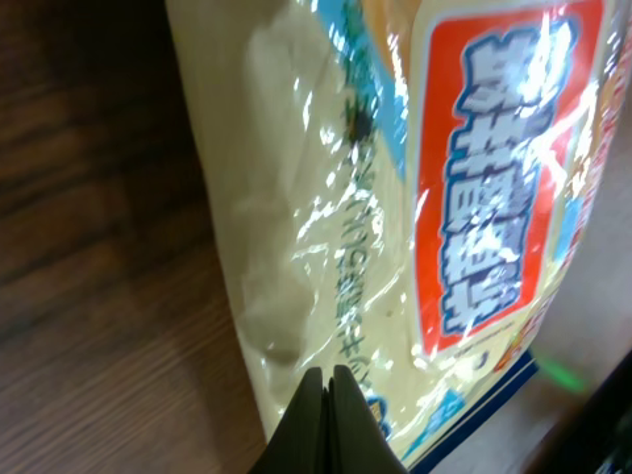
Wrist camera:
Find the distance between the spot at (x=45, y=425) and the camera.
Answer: It's 9.2 centimetres away.
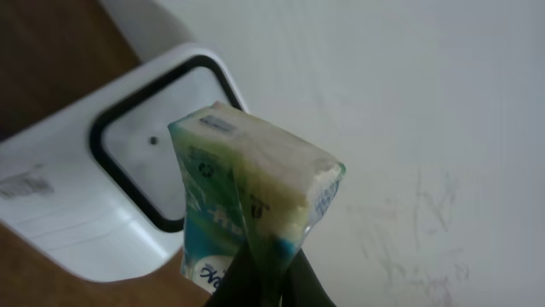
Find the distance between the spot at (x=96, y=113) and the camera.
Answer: It's 11.8 centimetres away.
